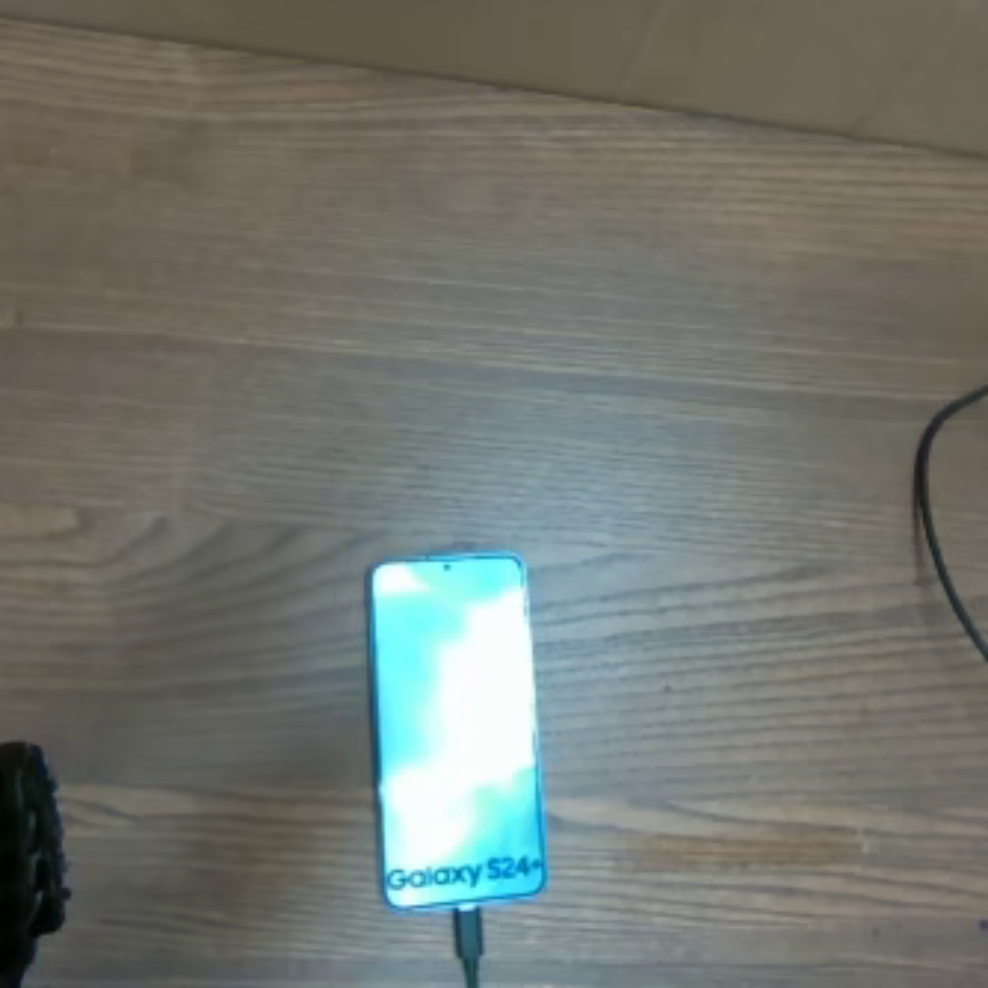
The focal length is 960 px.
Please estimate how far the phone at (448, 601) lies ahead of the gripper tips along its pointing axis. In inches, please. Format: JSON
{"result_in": 12.4}
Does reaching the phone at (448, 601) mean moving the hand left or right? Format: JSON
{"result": "left"}
